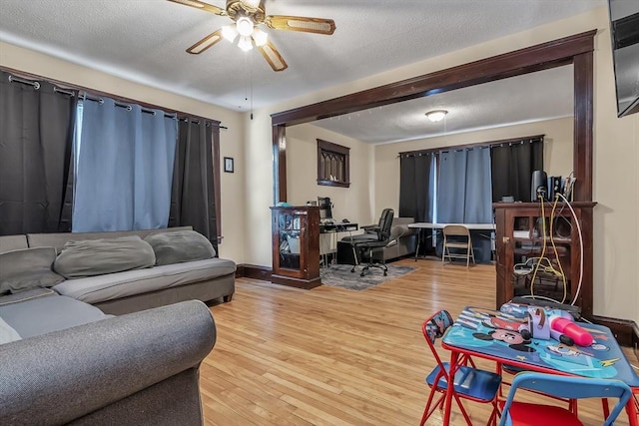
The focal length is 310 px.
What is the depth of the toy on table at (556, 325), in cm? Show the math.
Endpoints: (500, 308), (594, 342)
True size ≈ 38.6 cm
Size in pixels = √((594 − 500)² + (342 − 308)²) = 100 px
Distance from the camera = focal length × true size ÷ size in pixels = 310 × 38.6 ÷ 100 = 119.7 cm
